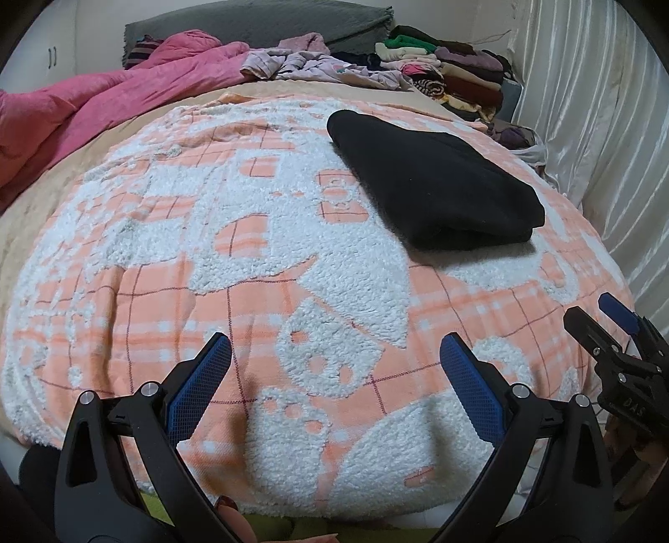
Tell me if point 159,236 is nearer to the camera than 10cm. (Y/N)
N
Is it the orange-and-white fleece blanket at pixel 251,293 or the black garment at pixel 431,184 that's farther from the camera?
The black garment is the farther one.
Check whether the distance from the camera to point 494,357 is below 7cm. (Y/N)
N
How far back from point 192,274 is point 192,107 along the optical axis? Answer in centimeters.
27.1cm more distance.
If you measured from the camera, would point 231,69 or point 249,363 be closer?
Point 249,363 is closest.
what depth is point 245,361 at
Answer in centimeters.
About 13.5cm from the camera.
